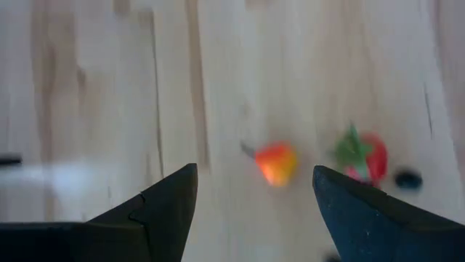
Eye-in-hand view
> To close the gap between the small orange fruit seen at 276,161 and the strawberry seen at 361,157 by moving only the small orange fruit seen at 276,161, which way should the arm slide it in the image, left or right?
right
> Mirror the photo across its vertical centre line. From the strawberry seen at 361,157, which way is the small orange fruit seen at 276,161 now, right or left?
right
